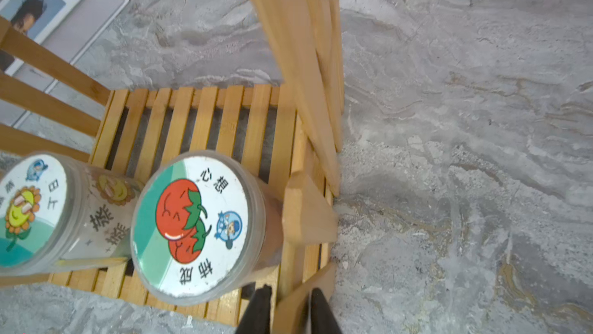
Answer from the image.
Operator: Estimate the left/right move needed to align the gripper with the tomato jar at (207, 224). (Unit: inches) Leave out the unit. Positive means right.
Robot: -2.0
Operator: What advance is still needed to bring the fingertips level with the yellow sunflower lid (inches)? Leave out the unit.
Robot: 3.4
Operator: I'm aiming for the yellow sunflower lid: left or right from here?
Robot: left
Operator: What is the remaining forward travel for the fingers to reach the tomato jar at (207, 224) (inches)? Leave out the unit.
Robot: 2.2
